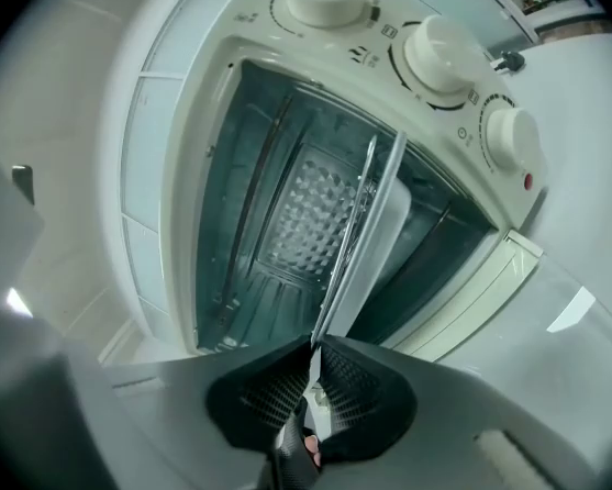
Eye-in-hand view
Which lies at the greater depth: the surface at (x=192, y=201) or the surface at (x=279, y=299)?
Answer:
the surface at (x=279, y=299)
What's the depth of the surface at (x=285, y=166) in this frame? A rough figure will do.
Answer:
about 28 centimeters
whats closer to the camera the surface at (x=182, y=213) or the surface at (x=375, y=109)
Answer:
the surface at (x=375, y=109)
